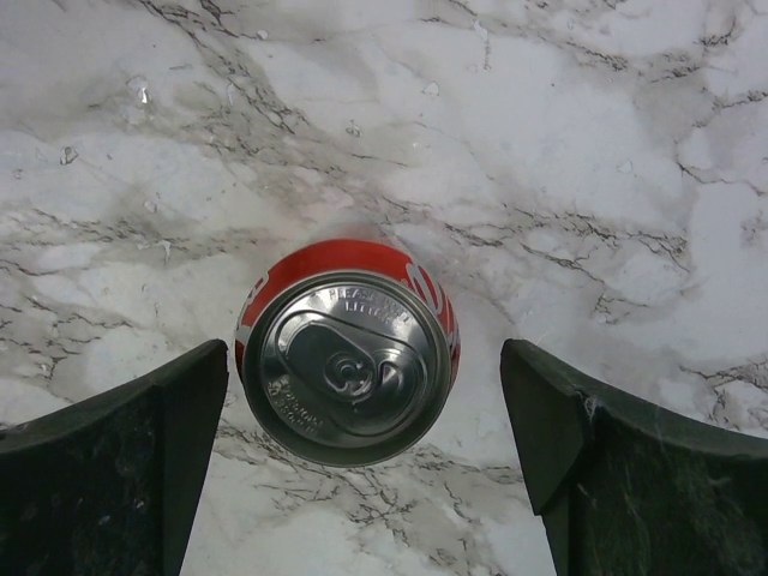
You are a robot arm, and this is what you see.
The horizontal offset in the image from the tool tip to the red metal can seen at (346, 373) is 0.4cm to the left.
